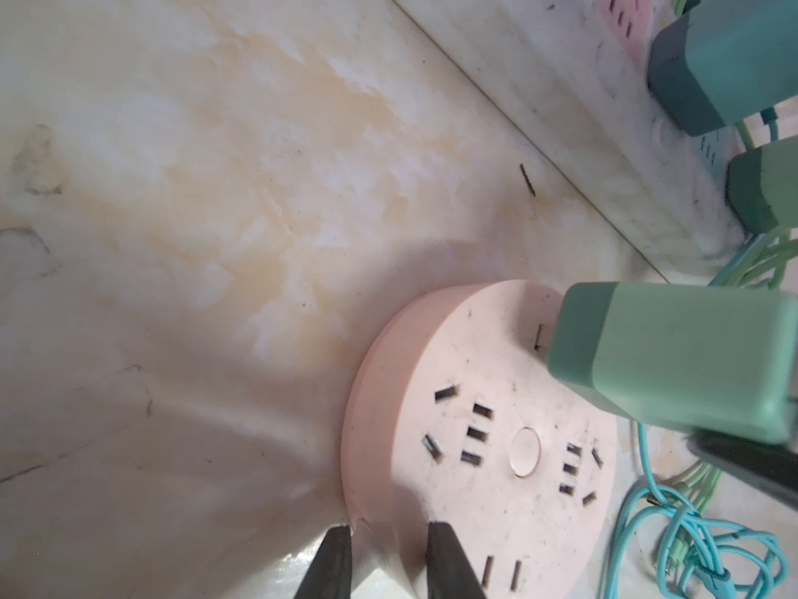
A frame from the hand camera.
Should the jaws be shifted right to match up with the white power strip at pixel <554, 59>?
Yep.
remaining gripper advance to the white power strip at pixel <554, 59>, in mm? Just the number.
89
